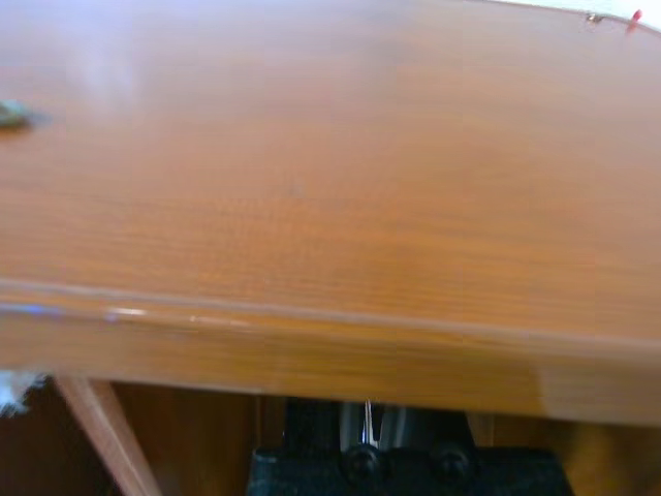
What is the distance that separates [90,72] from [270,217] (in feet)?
0.186

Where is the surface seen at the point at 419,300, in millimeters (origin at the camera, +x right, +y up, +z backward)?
(12, -7, -52)

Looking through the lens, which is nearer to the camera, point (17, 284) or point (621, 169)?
point (17, 284)

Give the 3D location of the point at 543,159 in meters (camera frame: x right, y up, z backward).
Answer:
(0.041, 0.016, -0.076)

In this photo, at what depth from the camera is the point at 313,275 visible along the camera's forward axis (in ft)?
0.176

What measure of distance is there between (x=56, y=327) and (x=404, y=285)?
44mm

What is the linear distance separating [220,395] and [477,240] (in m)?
0.056

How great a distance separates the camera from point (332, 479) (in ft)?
0.192

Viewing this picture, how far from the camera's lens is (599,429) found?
69 millimetres

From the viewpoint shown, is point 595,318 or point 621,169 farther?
point 621,169

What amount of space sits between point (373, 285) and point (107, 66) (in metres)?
0.076

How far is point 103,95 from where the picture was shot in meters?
0.079

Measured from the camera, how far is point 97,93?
3.11 inches

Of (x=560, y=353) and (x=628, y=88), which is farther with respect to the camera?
(x=628, y=88)

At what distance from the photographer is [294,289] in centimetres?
5.2

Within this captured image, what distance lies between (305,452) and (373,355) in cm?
2.3

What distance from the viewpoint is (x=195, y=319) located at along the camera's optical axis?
0.162 ft

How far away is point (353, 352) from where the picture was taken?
0.050 m

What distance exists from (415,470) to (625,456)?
0.043m

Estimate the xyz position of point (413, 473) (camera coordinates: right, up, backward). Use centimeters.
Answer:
(1.3, -3.3, -5.9)

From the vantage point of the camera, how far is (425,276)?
0.180ft
